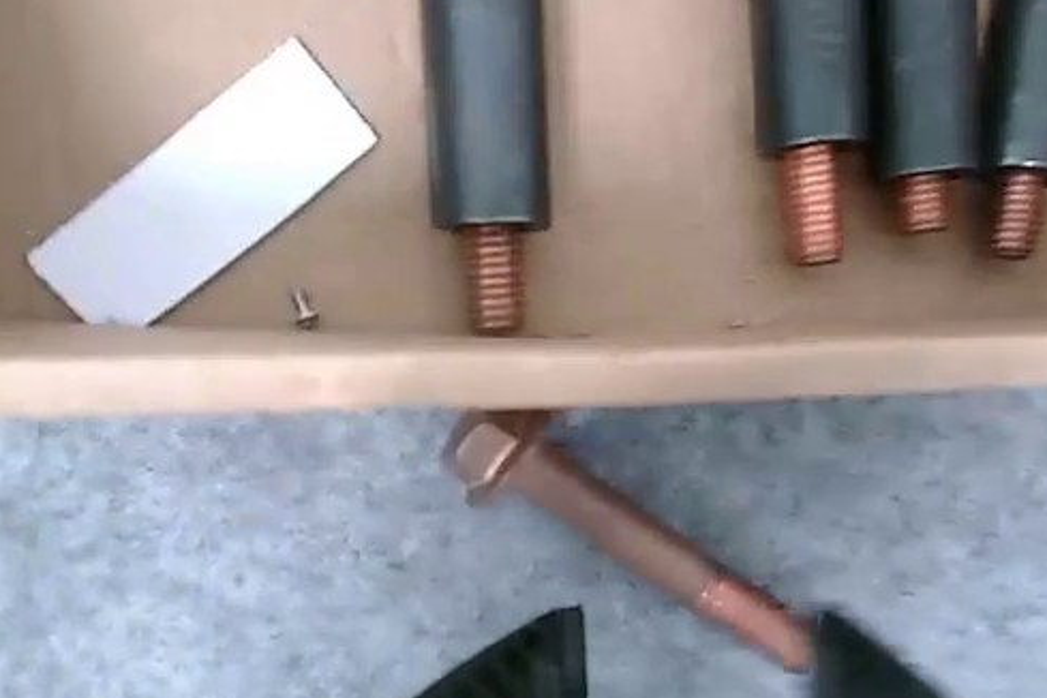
The span of the white label along its longest direction is 5.1 cm.
From where the picture was taken, the loose copper bolt is about 15.7 cm away.
